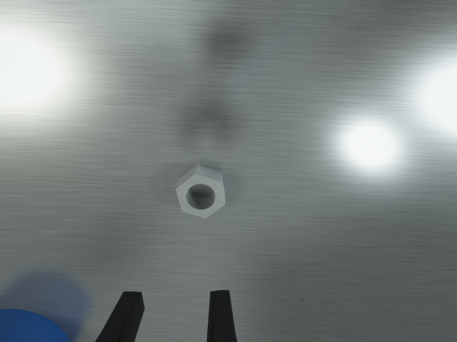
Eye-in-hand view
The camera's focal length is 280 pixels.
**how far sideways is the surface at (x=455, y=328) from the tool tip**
25.3 cm to the right to line up with the surface at (x=455, y=328).

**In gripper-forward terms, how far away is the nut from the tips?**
Roughly 9.5 cm ahead of the tips.

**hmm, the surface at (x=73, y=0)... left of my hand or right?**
Confirmed: left.

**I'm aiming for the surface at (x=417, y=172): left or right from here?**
Going by the photo, right.

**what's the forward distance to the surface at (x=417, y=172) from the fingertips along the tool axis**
10.6 cm more.

